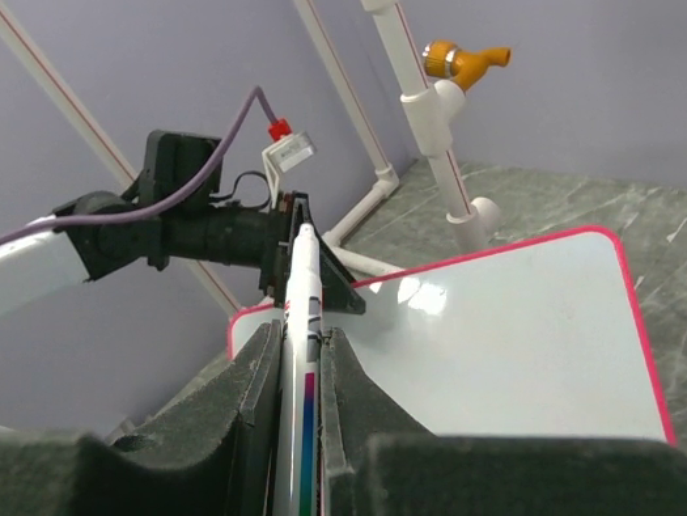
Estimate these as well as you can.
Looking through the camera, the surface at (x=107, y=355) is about 33.4 inches away.
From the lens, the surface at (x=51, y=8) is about 26.8 inches away.
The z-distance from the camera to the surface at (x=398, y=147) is 42.2 inches.
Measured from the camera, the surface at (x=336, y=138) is 39.8 inches away.
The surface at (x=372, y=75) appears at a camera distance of 39.0 inches.
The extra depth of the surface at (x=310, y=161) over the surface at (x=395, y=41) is 19.1 inches.
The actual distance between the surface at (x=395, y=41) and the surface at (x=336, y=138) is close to 20.2 inches.
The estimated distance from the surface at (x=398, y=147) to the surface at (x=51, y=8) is 24.1 inches.
